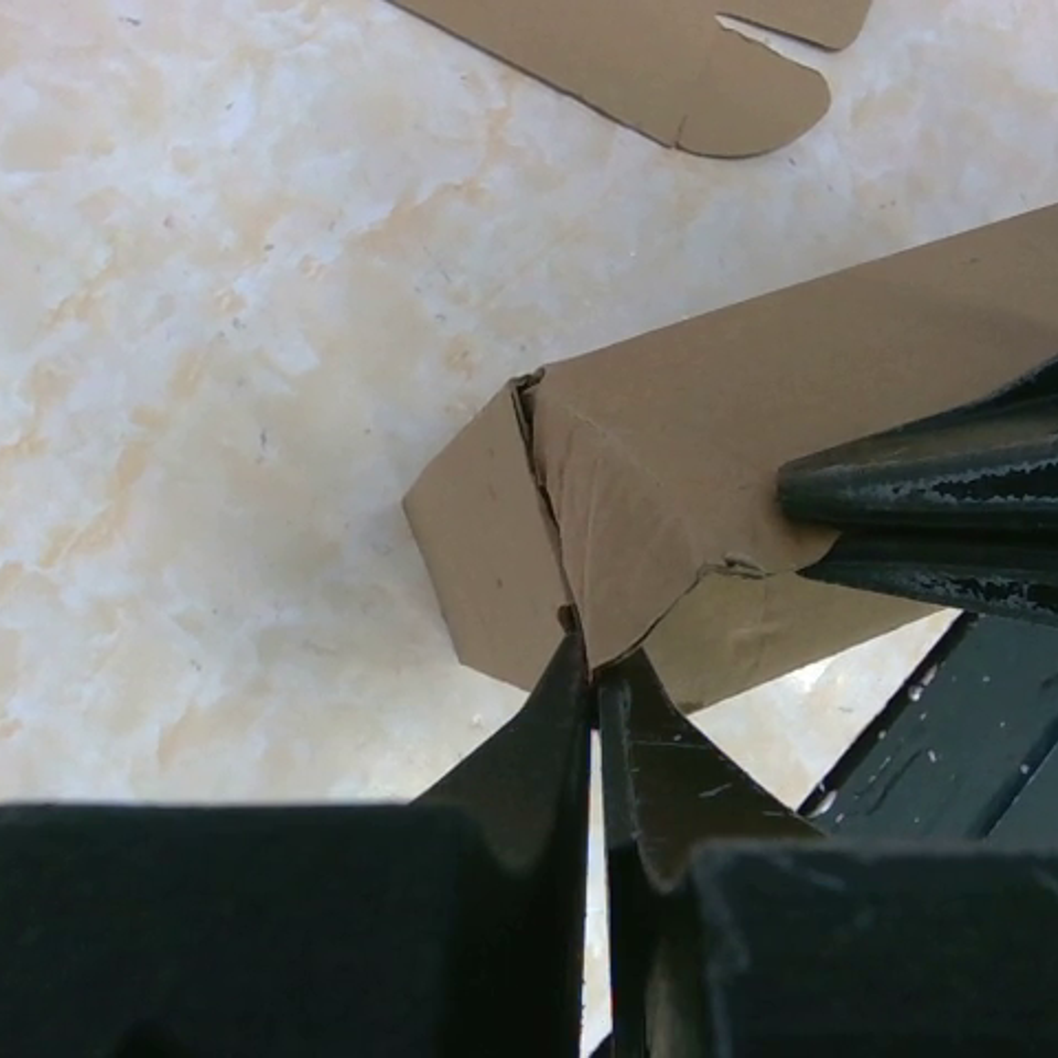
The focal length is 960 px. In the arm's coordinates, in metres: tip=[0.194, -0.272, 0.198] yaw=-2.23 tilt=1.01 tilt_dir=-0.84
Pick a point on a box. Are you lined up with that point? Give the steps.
Box: pixel (688, 430)
Where the gripper would land, going straight down: (455, 643)
Offset right in the picture ≈ 0.007 m
Offset up in the picture ≈ 0.032 m
Picture right, in the arm's axes = (cos(yaw), sin(yaw)) = (cos(-2.23), sin(-2.23)) = (-0.612, -0.790)
Picture up, in the arm's axes = (-sin(yaw), cos(yaw)) = (0.790, -0.612)
Move = offset right × picture right + offset up × picture up = 0.007 × (-0.612, -0.790) + 0.032 × (0.790, -0.612) = (0.021, -0.025) m
Target = tip + move = (0.194, -0.272) + (0.021, -0.025) = (0.215, -0.297) m
Length of the move = √(0.021² + (-0.025)²) = 0.033 m
Lined up (within 0.02 m)? 0.033 ≥ 0.02, so no
